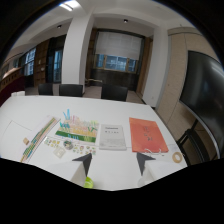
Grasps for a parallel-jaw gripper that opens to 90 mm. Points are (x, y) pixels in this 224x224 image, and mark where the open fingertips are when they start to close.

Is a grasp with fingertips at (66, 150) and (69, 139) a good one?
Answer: Yes

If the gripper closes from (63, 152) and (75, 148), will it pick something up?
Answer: No

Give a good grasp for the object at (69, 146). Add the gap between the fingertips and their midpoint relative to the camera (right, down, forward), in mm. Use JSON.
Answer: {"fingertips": [[62, 144], [74, 144]], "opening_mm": 81, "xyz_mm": [-274, 202, 476]}

